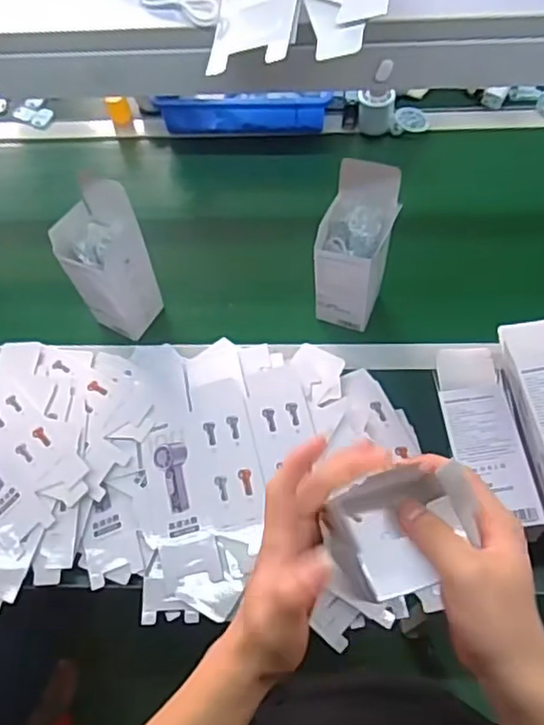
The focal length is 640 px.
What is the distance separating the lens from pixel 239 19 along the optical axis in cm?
47.1

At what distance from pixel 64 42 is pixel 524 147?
0.804 metres

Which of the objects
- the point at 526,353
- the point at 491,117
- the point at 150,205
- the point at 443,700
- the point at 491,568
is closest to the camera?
the point at 491,568

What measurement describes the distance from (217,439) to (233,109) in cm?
54.4

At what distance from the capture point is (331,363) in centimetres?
84.3

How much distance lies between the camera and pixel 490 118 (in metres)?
1.038

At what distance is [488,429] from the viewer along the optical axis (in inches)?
25.99

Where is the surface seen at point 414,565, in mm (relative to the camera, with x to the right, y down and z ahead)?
(88, 126, 381)

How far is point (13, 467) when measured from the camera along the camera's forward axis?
2.608 feet

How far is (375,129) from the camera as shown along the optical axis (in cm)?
104.2

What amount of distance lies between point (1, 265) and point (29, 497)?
611 millimetres

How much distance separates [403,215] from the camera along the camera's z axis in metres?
1.121

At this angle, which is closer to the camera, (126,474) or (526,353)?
(526,353)

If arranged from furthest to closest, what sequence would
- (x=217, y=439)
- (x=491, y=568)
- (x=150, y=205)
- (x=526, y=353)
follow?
(x=150, y=205), (x=217, y=439), (x=526, y=353), (x=491, y=568)

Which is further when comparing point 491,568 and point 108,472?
point 108,472

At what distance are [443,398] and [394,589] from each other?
0.353m

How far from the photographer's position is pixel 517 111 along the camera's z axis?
1.028 m

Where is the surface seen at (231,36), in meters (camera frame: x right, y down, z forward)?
(-0.029, -0.228, 0.472)

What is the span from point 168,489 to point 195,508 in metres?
0.041

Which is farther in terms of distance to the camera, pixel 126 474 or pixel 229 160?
pixel 229 160

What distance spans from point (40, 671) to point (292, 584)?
787mm

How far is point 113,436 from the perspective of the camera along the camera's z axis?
80.0 centimetres

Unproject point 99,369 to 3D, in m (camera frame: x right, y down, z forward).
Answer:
(-0.232, 0.011, 0.857)
